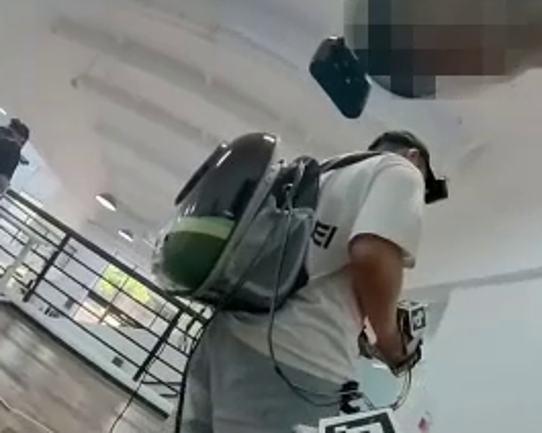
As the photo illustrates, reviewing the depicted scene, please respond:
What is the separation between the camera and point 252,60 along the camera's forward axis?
338.3 cm

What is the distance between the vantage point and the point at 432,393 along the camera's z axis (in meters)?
1.859

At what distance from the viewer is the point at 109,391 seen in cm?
204.6

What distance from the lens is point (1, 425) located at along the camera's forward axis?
0.742 metres

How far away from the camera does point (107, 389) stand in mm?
2051

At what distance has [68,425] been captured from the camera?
3.710 ft

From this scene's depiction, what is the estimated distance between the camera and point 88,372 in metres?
2.092

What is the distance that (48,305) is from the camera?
2.461m
